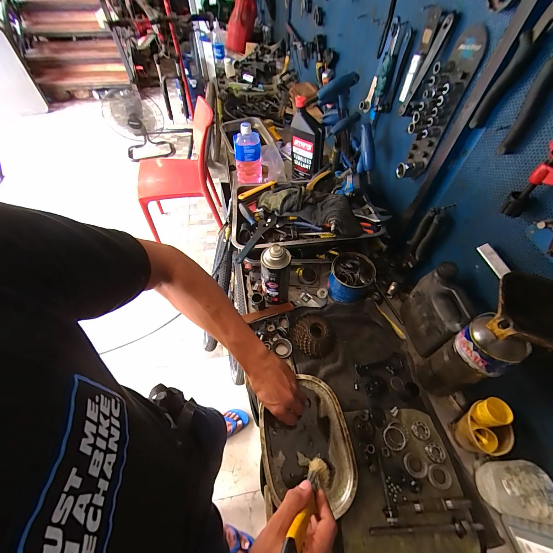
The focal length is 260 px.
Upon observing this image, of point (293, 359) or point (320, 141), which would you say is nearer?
point (293, 359)

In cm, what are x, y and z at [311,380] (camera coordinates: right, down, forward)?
(7.2, 21.1, 53.6)

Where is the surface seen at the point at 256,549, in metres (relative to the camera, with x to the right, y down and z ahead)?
(-0.023, 0.313, 0.302)

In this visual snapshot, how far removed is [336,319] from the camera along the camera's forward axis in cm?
63.8

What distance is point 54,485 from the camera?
183mm

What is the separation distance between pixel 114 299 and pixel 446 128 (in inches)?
24.97

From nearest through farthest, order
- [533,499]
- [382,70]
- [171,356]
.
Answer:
[533,499] < [382,70] < [171,356]

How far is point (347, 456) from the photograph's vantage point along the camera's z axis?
1.506ft

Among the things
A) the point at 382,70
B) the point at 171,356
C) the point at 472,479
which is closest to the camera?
the point at 472,479

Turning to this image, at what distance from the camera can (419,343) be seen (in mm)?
583

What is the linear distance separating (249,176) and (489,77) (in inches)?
24.39

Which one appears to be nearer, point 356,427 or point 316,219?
point 356,427

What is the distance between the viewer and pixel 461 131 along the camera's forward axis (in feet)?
1.500

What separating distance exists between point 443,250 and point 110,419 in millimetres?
612

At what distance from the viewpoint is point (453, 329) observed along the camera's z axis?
0.472 m

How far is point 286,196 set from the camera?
652 millimetres

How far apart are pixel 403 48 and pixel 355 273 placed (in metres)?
0.499

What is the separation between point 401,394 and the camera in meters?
0.542

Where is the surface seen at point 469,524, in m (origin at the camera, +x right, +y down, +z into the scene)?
(0.309, 0.397, 0.422)

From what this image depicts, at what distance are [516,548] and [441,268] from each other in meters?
0.449

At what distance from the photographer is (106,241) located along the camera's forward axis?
0.991ft

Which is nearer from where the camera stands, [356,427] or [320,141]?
[356,427]

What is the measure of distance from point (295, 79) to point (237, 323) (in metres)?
1.381
